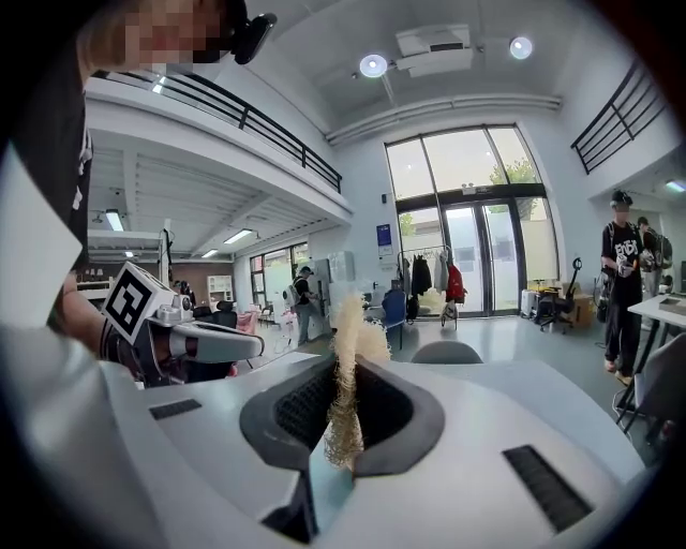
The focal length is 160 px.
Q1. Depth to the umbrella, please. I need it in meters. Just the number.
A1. No umbrella in this image.

Q2. Find the scrubber and give the pixel.
A2. 345,398

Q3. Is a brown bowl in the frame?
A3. No.

